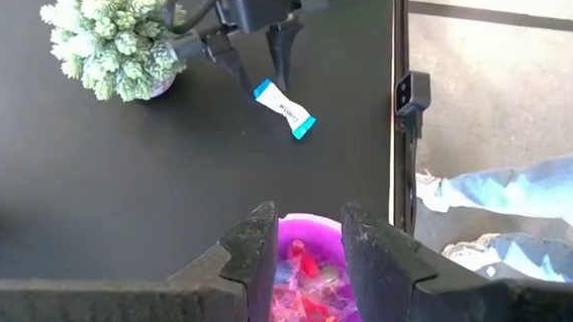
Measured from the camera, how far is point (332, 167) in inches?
16.75

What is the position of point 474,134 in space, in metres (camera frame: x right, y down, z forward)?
(0.791, -0.110, 1.376)

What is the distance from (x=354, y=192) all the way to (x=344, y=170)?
3.1 centimetres

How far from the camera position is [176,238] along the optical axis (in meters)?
0.389

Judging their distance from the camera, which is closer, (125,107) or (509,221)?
(125,107)

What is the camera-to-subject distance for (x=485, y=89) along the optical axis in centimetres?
143.6

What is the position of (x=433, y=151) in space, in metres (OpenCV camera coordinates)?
(0.600, -0.037, 1.342)

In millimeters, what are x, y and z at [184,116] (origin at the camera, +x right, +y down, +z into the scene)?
(-135, -59, 432)

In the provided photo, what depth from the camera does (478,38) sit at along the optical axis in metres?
1.506

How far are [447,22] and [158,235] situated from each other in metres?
1.618

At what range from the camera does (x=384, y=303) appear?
73 millimetres

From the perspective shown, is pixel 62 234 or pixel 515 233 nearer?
pixel 62 234

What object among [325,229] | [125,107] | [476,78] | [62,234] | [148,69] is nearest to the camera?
[325,229]

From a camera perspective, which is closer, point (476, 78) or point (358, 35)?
point (358, 35)

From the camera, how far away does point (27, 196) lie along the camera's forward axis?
1.287 feet

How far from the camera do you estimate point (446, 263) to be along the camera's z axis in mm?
66

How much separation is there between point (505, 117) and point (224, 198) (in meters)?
1.449

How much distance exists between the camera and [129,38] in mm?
321

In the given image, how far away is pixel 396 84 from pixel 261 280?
17.58 inches

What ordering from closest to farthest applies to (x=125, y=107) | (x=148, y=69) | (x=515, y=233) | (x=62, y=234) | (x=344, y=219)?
(x=344, y=219) < (x=148, y=69) < (x=62, y=234) < (x=125, y=107) < (x=515, y=233)

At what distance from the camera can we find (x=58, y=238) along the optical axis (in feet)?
1.249

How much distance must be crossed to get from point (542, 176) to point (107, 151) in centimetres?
92.7

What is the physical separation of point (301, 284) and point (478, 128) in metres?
1.343
